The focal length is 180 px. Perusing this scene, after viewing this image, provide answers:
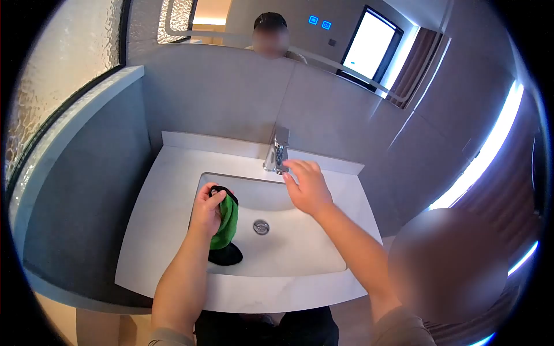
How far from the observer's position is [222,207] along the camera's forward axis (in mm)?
400

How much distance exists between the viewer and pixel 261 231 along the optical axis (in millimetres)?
599

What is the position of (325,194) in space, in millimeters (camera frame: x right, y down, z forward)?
(104, 48, 362)

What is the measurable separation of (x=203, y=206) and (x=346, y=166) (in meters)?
0.575

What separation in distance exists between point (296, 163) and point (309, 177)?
0.044m

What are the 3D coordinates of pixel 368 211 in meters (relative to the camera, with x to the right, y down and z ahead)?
(0.340, 0.144, 0.580)

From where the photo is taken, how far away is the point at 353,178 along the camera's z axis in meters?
0.694

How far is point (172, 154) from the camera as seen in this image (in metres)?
0.541

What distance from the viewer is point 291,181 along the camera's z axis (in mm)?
373

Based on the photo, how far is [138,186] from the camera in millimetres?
406

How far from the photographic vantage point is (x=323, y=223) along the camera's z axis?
0.336 meters

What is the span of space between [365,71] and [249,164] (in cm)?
224.0

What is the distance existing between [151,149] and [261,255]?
19.32 inches

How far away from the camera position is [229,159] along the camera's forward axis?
588mm

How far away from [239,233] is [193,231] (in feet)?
0.877

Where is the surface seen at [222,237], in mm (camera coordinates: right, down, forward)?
(-136, 168, 422)

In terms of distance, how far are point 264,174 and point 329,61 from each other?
1.386 ft

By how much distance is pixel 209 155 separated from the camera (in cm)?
57.1
